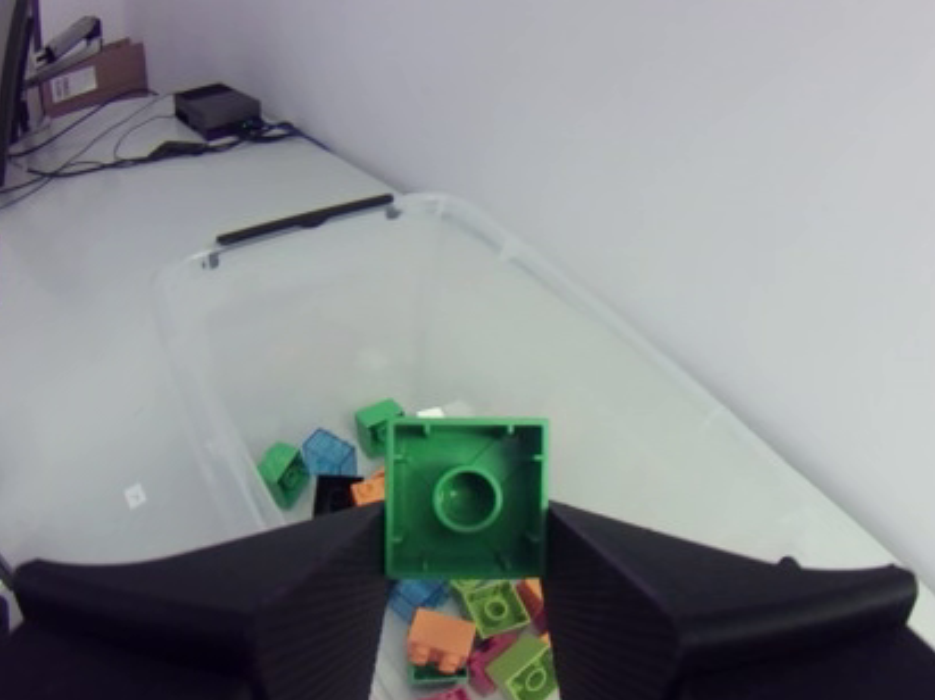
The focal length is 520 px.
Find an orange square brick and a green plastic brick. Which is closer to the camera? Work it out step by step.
Orange square brick: pixel (440, 632), depth ≈ 23.6 cm
Green plastic brick: pixel (465, 505), depth ≈ 10.4 cm
Comparison: 10.4 < 23.6
Closer to the camera: green plastic brick
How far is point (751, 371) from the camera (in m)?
0.44
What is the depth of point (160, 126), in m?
0.85
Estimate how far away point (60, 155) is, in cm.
73.5
